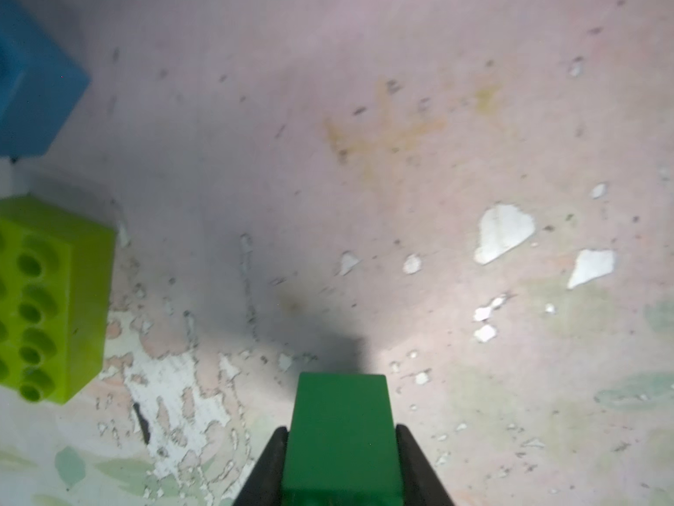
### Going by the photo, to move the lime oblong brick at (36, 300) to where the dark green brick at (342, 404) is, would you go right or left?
Right.

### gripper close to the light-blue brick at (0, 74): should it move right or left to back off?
Right.

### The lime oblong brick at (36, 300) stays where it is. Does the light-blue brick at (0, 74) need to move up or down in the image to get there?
Down.

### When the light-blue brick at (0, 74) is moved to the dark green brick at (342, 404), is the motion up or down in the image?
Down.

